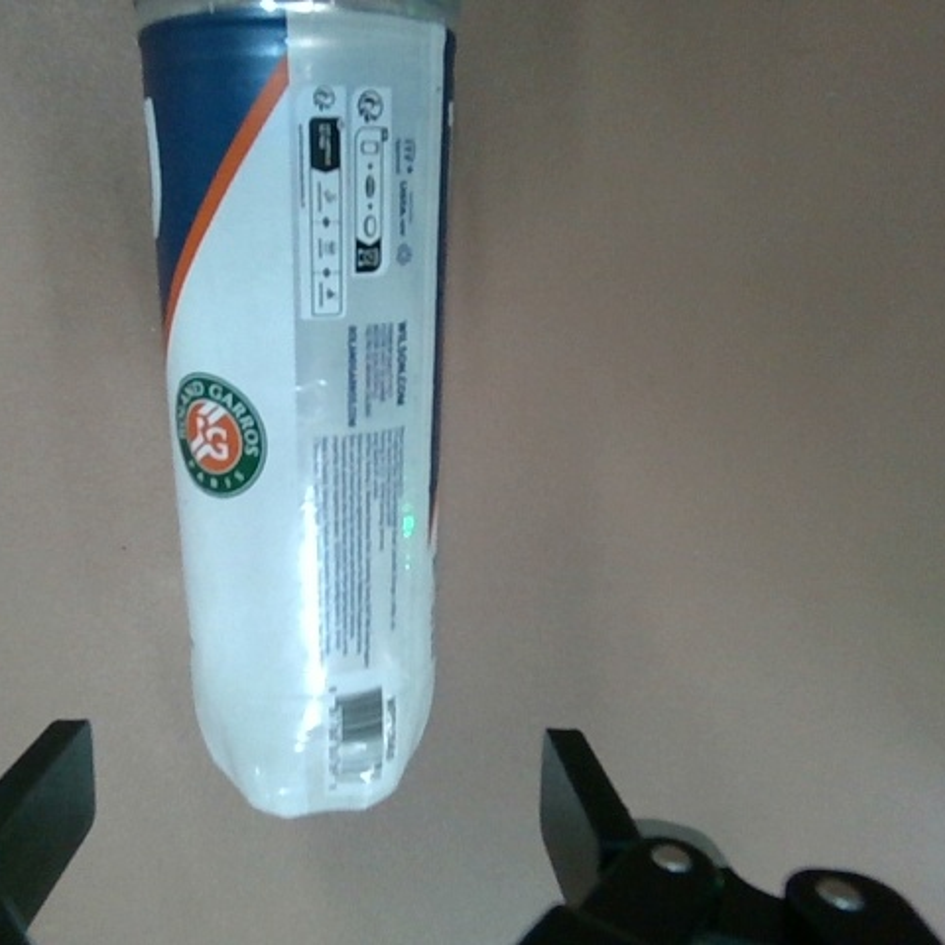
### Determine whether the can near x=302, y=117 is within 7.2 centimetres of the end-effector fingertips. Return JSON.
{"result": false}

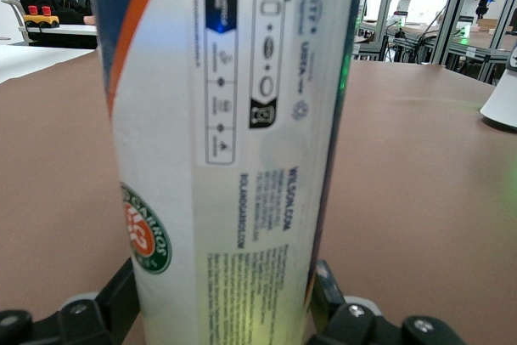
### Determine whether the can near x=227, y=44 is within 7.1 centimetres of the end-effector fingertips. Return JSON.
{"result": false}

